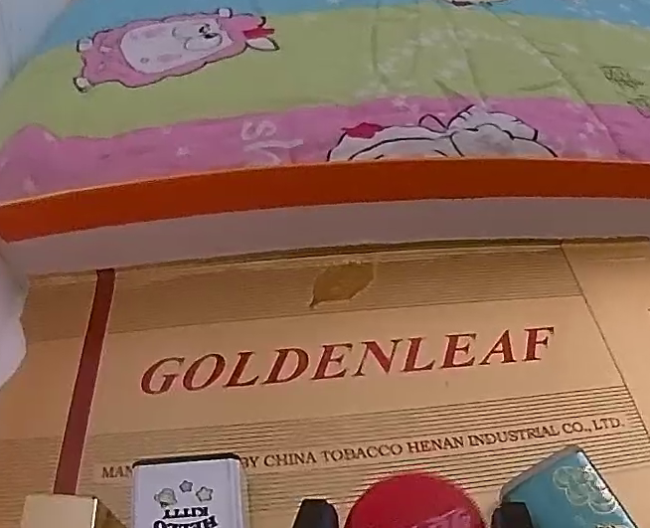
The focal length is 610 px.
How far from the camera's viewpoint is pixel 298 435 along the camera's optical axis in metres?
0.145

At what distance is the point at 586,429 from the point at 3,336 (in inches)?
6.72

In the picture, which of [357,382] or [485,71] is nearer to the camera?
[357,382]

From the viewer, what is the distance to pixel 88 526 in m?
0.108

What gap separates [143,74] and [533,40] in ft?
0.716

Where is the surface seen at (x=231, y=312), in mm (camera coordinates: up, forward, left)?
(-14, 176, 27)

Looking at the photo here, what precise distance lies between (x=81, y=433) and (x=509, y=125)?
20.3 cm

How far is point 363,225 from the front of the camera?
0.186 metres

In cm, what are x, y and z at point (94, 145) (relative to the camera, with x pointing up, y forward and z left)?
(5.4, 25.5, 10.2)

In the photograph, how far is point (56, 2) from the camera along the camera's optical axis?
1.422ft

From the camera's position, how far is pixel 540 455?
0.445 ft

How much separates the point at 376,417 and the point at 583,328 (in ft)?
0.223

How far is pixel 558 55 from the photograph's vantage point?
317 millimetres

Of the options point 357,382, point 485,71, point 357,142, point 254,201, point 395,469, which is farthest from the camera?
point 485,71

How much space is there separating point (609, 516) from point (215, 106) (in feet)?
0.761

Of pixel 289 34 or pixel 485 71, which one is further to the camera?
pixel 289 34

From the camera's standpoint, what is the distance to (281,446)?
0.142 meters

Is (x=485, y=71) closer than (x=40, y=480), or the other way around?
(x=40, y=480)

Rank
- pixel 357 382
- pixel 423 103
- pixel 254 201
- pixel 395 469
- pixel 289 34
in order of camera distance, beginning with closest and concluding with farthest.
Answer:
pixel 395 469, pixel 357 382, pixel 254 201, pixel 423 103, pixel 289 34

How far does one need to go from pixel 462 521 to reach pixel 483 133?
0.174m

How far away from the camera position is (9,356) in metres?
0.169

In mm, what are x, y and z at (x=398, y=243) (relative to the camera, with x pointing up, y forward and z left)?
(7, 190, -23)

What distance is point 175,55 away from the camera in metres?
0.321
